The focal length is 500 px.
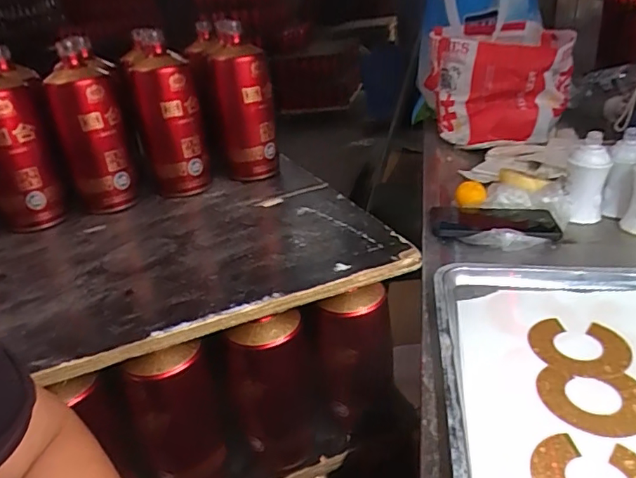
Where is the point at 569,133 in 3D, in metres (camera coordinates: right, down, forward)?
(0.630, -0.265, 1.257)

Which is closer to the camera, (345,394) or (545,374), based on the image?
(545,374)

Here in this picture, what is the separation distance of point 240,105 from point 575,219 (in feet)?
1.614

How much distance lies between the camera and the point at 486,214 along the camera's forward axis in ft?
2.429

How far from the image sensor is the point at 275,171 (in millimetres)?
721

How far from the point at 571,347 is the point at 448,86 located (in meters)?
0.722

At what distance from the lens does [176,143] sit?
0.676 metres

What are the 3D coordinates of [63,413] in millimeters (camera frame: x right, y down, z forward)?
(-169, 116, 333)

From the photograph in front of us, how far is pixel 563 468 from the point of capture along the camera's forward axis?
0.351 metres

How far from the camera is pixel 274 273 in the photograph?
0.475 meters

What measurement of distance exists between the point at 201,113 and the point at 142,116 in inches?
4.00

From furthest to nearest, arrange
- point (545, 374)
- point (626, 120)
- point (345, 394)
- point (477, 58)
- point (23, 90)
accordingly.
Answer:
point (477, 58) → point (626, 120) → point (23, 90) → point (345, 394) → point (545, 374)

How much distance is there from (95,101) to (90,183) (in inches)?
4.16

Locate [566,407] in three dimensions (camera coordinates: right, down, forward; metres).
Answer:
(0.200, 0.136, 0.405)

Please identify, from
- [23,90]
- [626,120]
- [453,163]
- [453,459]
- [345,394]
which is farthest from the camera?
[453,163]

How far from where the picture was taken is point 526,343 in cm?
47.2

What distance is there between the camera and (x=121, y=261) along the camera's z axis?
53.0cm

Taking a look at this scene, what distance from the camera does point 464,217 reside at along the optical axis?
0.754 meters

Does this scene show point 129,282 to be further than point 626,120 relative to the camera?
No

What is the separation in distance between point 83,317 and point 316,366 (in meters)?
0.232

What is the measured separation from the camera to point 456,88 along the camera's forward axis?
3.389 feet

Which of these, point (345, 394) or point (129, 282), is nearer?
point (129, 282)
